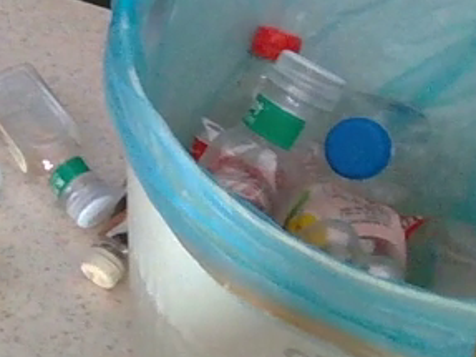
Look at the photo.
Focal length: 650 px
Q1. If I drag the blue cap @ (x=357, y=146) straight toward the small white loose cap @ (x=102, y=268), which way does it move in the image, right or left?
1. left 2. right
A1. 1

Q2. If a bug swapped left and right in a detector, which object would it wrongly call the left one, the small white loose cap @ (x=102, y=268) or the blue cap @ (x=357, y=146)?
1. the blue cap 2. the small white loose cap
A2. 1

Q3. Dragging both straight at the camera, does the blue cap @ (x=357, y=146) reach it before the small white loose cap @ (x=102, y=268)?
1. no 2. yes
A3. 2

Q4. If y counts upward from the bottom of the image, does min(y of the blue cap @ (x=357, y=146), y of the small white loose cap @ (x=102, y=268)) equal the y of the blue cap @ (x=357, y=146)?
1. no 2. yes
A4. 1

